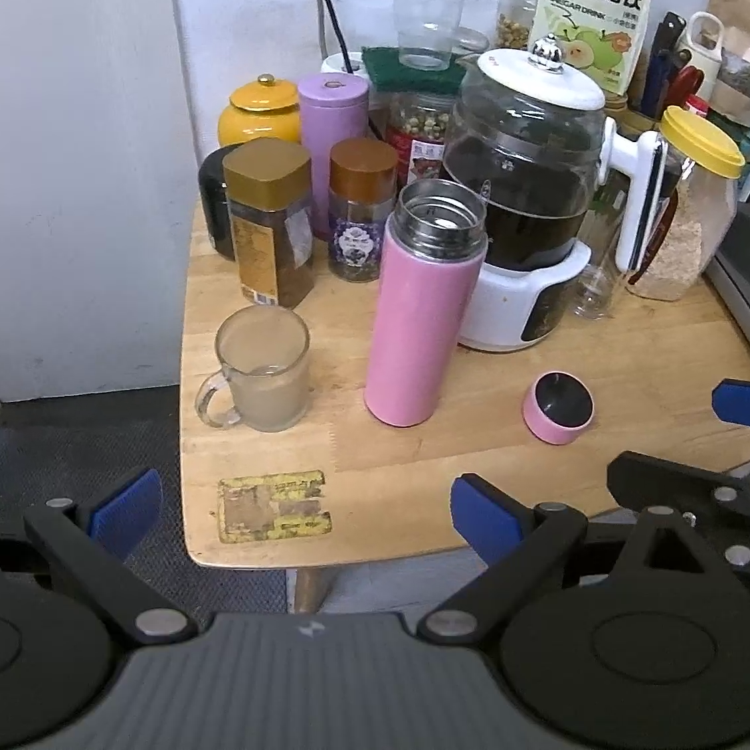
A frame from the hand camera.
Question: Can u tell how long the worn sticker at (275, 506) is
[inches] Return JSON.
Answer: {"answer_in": 3.1}

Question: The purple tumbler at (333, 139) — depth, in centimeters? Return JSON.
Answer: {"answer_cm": 43.9}

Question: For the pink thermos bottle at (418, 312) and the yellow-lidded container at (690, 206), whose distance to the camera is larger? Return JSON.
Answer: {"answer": "yellow-lidded container"}

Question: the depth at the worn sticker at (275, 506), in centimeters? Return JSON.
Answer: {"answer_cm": 37.0}

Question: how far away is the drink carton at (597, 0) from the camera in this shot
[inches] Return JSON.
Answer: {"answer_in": 11.9}

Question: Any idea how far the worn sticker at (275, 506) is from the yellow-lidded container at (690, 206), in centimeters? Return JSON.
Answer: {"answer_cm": 52.2}

